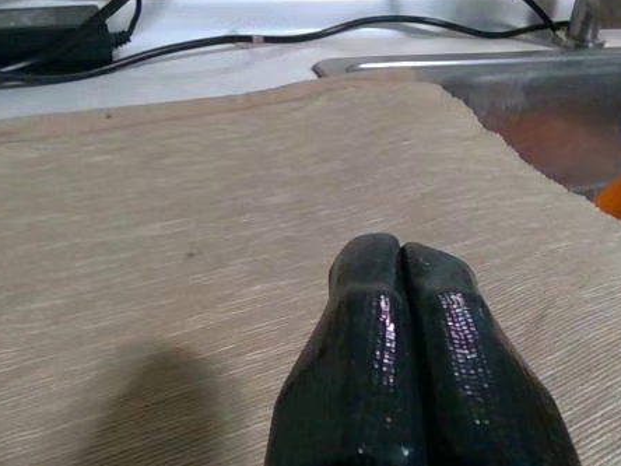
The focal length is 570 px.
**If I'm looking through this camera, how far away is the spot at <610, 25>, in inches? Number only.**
18.2

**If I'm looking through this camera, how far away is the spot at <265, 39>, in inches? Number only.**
17.6

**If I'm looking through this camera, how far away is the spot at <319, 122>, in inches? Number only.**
12.4

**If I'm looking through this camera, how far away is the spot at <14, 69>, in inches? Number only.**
14.3

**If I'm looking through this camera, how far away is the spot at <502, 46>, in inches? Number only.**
19.4

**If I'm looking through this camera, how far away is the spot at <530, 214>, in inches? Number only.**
9.7

